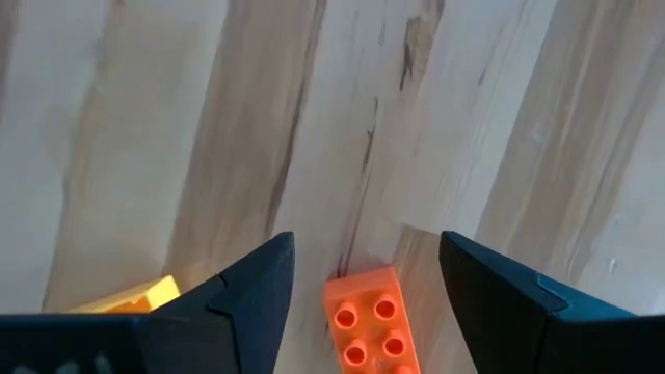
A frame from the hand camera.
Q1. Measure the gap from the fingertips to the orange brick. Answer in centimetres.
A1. about 4 cm

